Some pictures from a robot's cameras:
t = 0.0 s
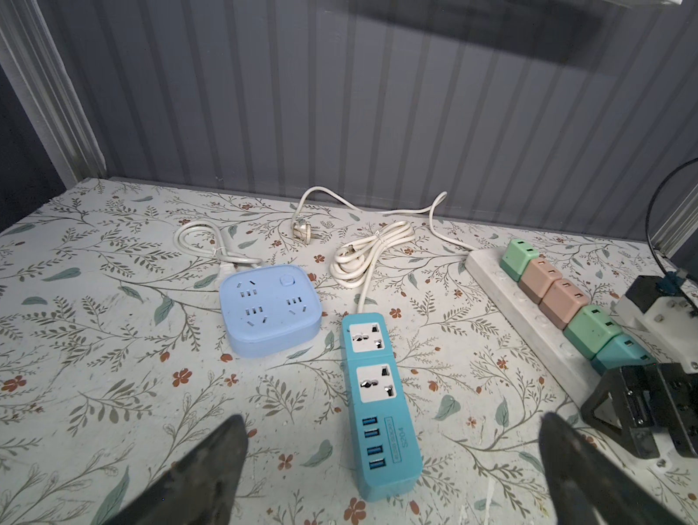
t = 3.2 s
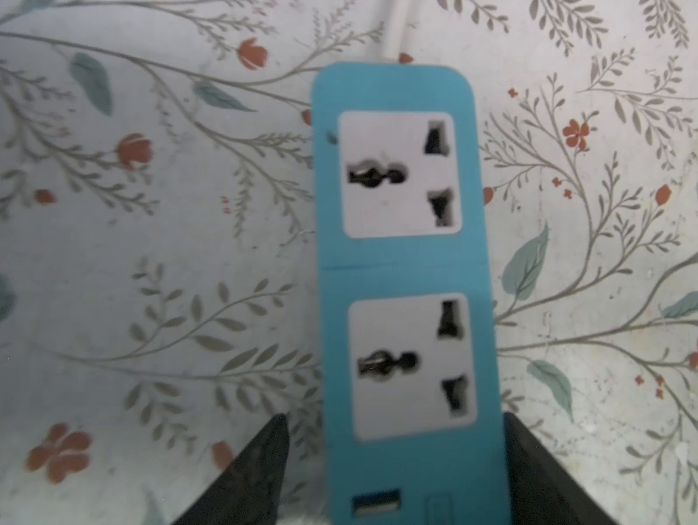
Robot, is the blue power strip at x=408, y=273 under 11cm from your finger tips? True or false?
true
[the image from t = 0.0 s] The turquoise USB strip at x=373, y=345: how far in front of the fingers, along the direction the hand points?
Looks like 17.9cm.
